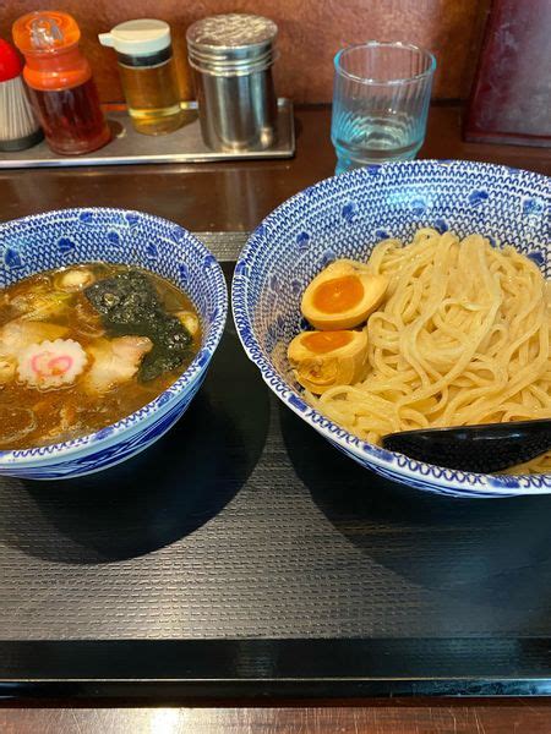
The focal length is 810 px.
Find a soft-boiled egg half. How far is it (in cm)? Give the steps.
Location: (343, 296)
Edge pixels: (303, 313), (385, 277)
Apparent span = √((385 − 303)² + (313 − 277)²) = 90 px
Real span ≈ 5.2 cm
Distance from the camera = focal length × real span ÷ apparent span = 810 × 5.2 ÷ 90 = 46.8 cm
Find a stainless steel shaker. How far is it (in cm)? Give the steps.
Location: (234, 80)
Edge pixels: (228, 15), (241, 149)
Apparent span = √((241 − 228)² + (149 − 15)²) = 135 px
Real span ≈ 10.0 cm
Distance from the camera = focal length × real span ÷ apparent span = 810 × 10.0 ÷ 135 = 60.0 cm
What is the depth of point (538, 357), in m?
0.450
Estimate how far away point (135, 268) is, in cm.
48.2
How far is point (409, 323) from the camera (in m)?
0.476
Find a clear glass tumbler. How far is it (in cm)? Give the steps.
Location: (380, 103)
Edge pixels: (360, 165), (398, 43)
Apparent span = √((398 − 360)² + (165 − 43)²) = 128 px
Real span ≈ 9.6 cm
Distance from the camera = focal length × real span ÷ apparent span = 810 × 9.6 ÷ 128 = 60.8 cm
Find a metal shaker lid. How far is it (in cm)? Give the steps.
Location: (232, 44)
Edge pixels: (187, 47), (274, 40)
Apparent span = √((274 − 187)² + (47 − 40)²) = 87 px
Real span ≈ 6.3 cm
Distance from the camera = focal length × real span ÷ apparent span = 810 × 6.3 ÷ 87 = 58.7 cm
